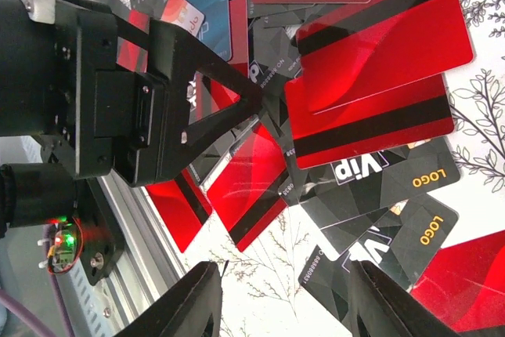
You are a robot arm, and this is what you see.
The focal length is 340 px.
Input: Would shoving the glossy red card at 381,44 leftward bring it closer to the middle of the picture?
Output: Yes
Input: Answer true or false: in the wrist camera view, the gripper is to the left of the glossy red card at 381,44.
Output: True
